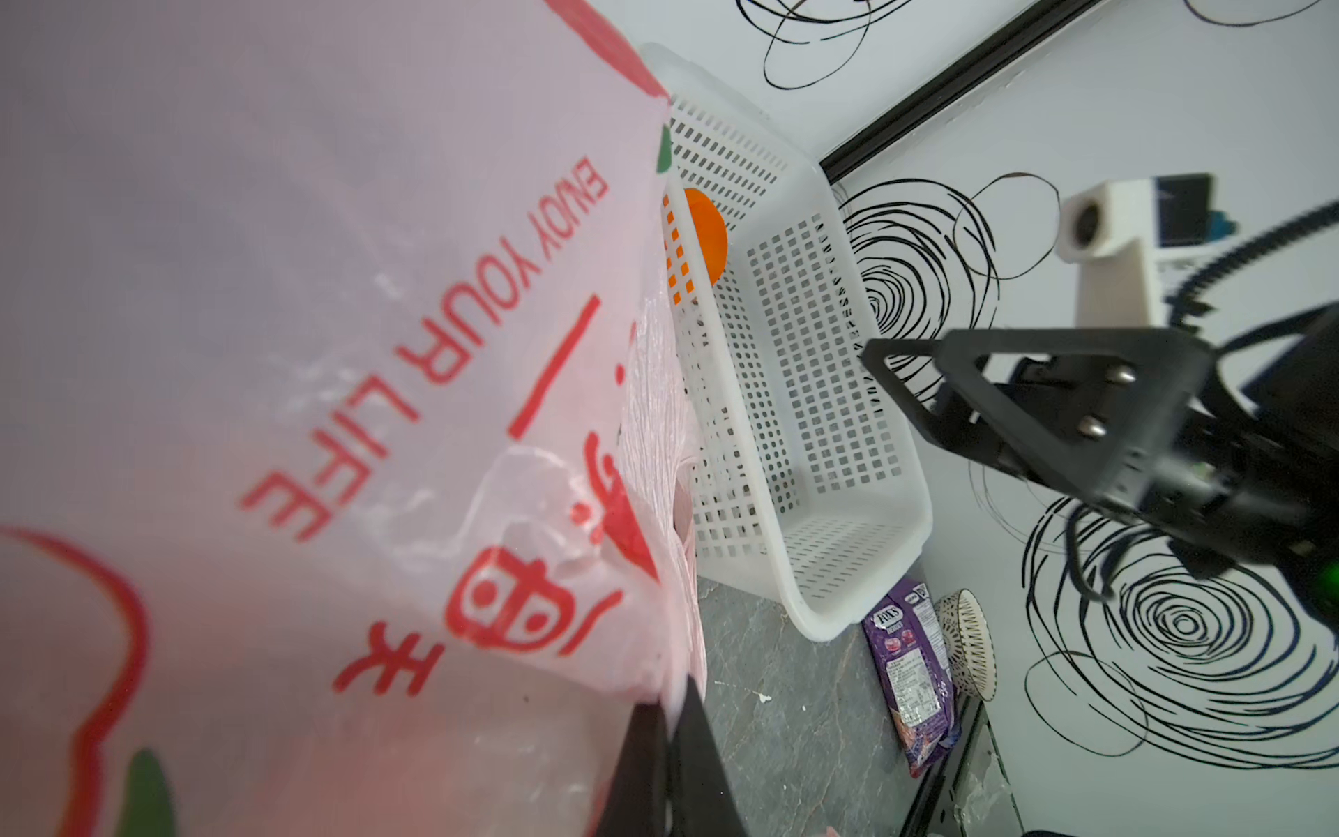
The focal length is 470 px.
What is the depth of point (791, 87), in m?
0.560
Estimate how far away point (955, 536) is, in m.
0.673
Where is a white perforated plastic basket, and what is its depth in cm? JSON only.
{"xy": [811, 498], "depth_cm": 46.2}
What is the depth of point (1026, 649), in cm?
63.1
